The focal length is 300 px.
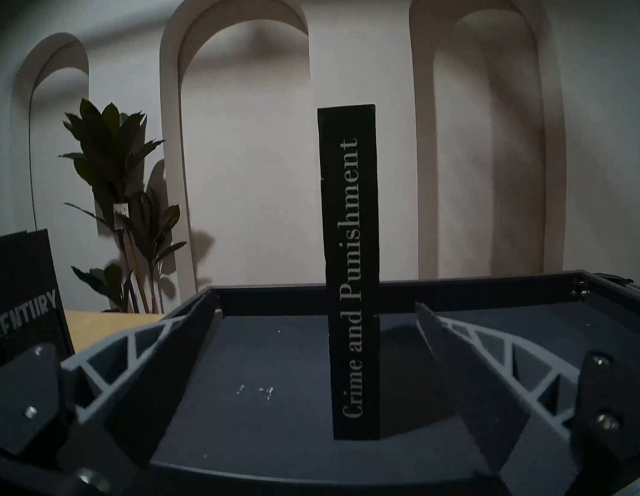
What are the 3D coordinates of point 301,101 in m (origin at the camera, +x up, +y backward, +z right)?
(0.800, -1.552, -0.098)

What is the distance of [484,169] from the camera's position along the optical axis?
1.55 metres

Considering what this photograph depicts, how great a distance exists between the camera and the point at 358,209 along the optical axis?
20.6 centimetres

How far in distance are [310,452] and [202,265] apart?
1.70m

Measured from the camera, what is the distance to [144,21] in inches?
52.77

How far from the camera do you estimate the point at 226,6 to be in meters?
1.48

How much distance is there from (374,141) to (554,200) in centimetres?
176.2

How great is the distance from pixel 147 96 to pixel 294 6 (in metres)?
0.91

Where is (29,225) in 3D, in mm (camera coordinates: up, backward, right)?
(144, -1776, -2090)

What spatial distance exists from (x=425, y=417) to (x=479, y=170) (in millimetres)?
1610

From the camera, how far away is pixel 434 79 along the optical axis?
1482 millimetres

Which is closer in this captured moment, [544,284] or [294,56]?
[544,284]

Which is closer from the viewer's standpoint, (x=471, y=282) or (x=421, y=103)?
(x=471, y=282)

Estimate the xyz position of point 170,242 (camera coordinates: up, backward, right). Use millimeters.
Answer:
(23, -1578, -819)

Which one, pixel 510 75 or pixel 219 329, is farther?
pixel 510 75

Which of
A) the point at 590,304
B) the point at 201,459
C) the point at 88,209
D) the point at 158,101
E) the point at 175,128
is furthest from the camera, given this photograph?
the point at 88,209

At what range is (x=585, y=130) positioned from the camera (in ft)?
4.18

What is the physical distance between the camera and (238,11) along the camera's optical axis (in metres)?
1.48

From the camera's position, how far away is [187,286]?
1698 millimetres

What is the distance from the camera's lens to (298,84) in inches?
60.52

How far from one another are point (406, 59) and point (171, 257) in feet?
5.22

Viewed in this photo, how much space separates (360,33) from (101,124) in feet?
4.19

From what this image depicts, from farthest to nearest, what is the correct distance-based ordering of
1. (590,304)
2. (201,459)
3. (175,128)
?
(175,128), (590,304), (201,459)
